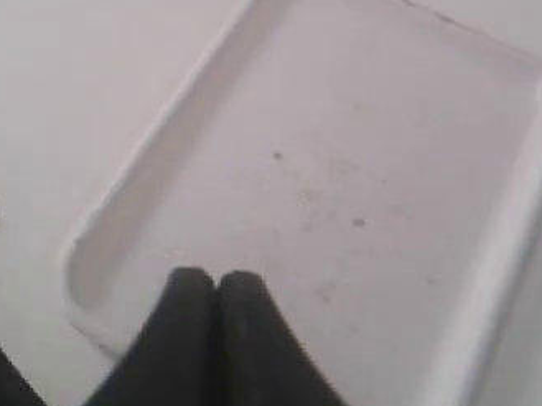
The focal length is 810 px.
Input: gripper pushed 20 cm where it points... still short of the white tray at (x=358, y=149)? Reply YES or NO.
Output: YES
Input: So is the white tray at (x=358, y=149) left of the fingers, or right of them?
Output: right
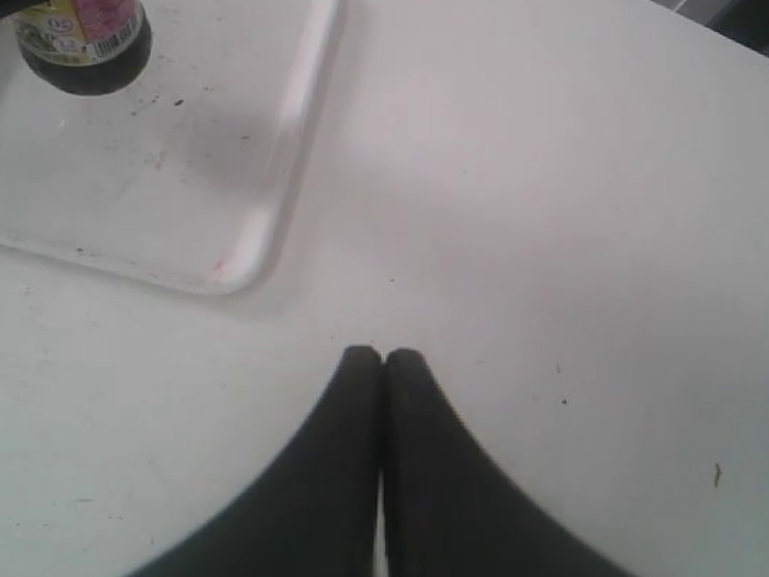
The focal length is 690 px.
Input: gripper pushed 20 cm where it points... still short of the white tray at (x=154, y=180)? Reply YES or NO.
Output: YES
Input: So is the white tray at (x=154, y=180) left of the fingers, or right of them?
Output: left
